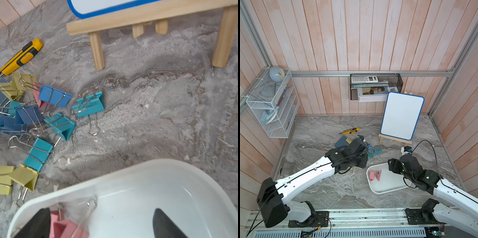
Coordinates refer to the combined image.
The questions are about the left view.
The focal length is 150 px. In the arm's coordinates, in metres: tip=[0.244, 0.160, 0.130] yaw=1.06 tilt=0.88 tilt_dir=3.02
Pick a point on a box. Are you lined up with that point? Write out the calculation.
Box: at (150, 196)
Spot straight below the gripper: (139, 200)
Offset right in the picture ≈ 0.014 m
Offset up in the picture ≈ 0.006 m
Picture right, in the arm's axes = (cos(yaw), sin(yaw)) = (cos(1.06), sin(1.06)) = (0.489, 0.872)
Picture up, in the arm's axes = (-sin(yaw), cos(yaw)) = (-0.872, 0.489)
Move = offset right × picture right + offset up × picture up = 0.014 × (0.489, 0.872) + 0.006 × (-0.872, 0.489) = (0.002, 0.015) m
Target = tip + move = (0.244, 0.160) + (0.002, 0.015) = (0.246, 0.175) m
Distance to move = √(0.002² + 0.015²) = 0.015 m
Lined up (within 0.02 m)? 0.015 < 0.02, so yes
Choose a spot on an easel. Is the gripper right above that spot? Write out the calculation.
Easel: at (97, 46)
Spot straight below the gripper: (139, 200)
Offset right in the picture ≈ -0.044 m
Offset up in the picture ≈ 0.221 m
Picture right, in the arm's axes = (cos(yaw), sin(yaw)) = (cos(1.06), sin(1.06)) = (0.489, 0.872)
Picture up, in the arm's axes = (-sin(yaw), cos(yaw)) = (-0.872, 0.489)
Move = offset right × picture right + offset up × picture up = -0.044 × (0.489, 0.872) + 0.221 × (-0.872, 0.489) = (-0.214, 0.070) m
Target = tip + move = (0.244, 0.160) + (-0.214, 0.070) = (0.030, 0.230) m
Distance to move = √((-0.214)² + 0.070²) = 0.225 m
Lined up (within 0.02 m)? 0.225 ≥ 0.02, so no
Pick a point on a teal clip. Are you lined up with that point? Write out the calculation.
Teal clip: at (89, 104)
Spot straight below the gripper: (139, 200)
Offset right in the picture ≈ -0.070 m
Offset up in the picture ≈ 0.137 m
Picture right, in the arm's axes = (cos(yaw), sin(yaw)) = (cos(1.06), sin(1.06)) = (0.489, 0.872)
Picture up, in the arm's axes = (-sin(yaw), cos(yaw)) = (-0.872, 0.489)
Move = offset right × picture right + offset up × picture up = -0.070 × (0.489, 0.872) + 0.137 × (-0.872, 0.489) = (-0.154, 0.006) m
Target = tip + move = (0.244, 0.160) + (-0.154, 0.006) = (0.090, 0.166) m
Distance to move = √((-0.154)² + 0.006²) = 0.154 m
Lined up (within 0.02 m)? 0.154 ≥ 0.02, so no
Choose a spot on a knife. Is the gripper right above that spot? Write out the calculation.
Knife: at (21, 57)
Spot straight below the gripper: (139, 200)
Offset right in the picture ≈ -0.271 m
Offset up in the picture ≈ 0.304 m
Picture right, in the arm's axes = (cos(yaw), sin(yaw)) = (cos(1.06), sin(1.06)) = (0.489, 0.872)
Picture up, in the arm's axes = (-sin(yaw), cos(yaw)) = (-0.872, 0.489)
Move = offset right × picture right + offset up × picture up = -0.271 × (0.489, 0.872) + 0.304 × (-0.872, 0.489) = (-0.398, -0.088) m
Target = tip + move = (0.244, 0.160) + (-0.398, -0.088) = (-0.154, 0.072) m
Distance to move = √((-0.398)² + (-0.088)²) = 0.408 m
Lined up (within 0.02 m)? 0.408 ≥ 0.02, so no
